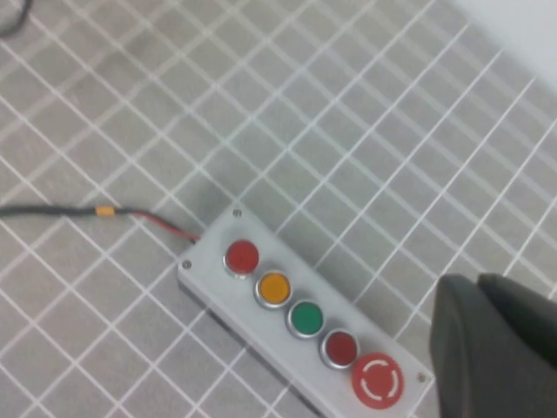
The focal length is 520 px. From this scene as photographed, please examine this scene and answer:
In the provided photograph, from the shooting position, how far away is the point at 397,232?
0.520 meters

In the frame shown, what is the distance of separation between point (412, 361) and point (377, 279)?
0.335 feet

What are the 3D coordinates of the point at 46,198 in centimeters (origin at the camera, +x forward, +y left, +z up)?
(47.5, 20.2, 1.5)

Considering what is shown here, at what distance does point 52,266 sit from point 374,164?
322mm

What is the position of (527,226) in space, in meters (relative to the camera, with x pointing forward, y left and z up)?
(0.545, -0.263, -0.012)

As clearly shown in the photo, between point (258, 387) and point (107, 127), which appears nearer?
point (258, 387)

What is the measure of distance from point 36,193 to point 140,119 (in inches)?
4.66

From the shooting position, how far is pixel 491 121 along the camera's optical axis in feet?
1.911

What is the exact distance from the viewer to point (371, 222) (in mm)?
519

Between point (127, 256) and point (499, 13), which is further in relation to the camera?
point (499, 13)

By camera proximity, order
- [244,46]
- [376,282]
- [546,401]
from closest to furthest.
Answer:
[546,401] → [376,282] → [244,46]

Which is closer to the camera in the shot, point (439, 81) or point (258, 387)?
point (258, 387)

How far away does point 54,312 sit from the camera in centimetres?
44.5

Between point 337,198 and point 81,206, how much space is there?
24.1 cm

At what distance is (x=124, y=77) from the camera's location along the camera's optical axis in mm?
528

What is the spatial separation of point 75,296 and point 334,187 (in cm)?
26.1

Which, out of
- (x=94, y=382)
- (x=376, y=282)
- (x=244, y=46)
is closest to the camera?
(x=94, y=382)

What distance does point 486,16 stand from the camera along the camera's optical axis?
0.626m

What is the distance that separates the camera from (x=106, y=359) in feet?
1.441

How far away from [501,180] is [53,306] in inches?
17.92

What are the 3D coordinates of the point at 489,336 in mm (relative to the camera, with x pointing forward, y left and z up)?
(78, -32, -18)

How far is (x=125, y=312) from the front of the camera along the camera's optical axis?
45.4 centimetres

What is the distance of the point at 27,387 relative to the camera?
42.3cm
